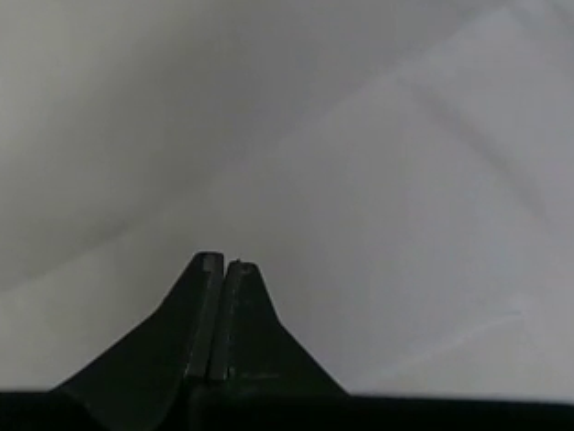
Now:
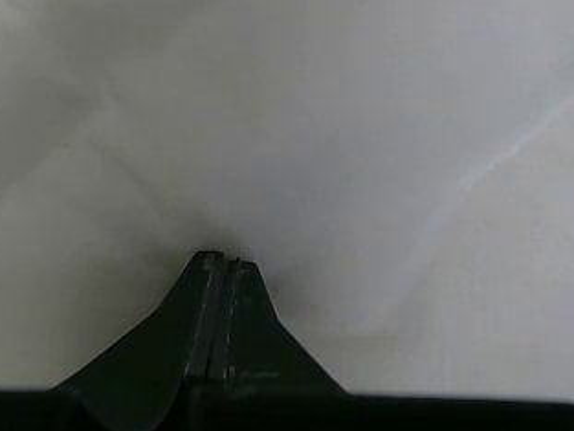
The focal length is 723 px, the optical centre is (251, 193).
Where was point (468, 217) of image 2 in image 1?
[509, 279]
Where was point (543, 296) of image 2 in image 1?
[557, 354]
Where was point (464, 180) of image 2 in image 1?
[511, 249]
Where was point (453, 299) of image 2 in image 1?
[486, 342]
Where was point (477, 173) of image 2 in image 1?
[522, 246]
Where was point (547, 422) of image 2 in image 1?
on the gripper
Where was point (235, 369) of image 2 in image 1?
on the gripper
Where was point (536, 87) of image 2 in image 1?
out of view
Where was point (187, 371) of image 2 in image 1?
on the gripper
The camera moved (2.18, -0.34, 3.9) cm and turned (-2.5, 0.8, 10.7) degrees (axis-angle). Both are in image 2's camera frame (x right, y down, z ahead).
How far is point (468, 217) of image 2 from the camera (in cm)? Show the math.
Same point in image 1: (509, 279)
Lens distortion: small
With the camera's turn undone = (509, 279) rotated by (2.5, -0.8, -10.7) degrees = (505, 199)
Disparity in x = 505 - 468 = 37 px
Pixels from centre = 505 - 251 = 254 px
Depth = (focal length · move right - pixels from centre · move ahead) / disparity = (723 · 2.18 - 254 · 3.9) / 37 = (1576.14 - 990.6) / 37 = 585.54 / 37 = 15.8 cm
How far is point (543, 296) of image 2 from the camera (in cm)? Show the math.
Same point in image 1: (557, 354)
Lens distortion: small
With the camera's turn undone = (557, 354) rotated by (2.5, -0.8, -10.7) degrees = (564, 263)
Disparity in y = 263 - 296 = -33 px
Pixels from centre = 263 - 193 = 70 px
Depth = (focal length · move down - pixels from centre · move ahead) / disparity = (723 · (-0.34) - 70 · 3.9) / (-33) = (-245.82 - 273) / (-33) = -518.82 / (-33) = 15.7 cm
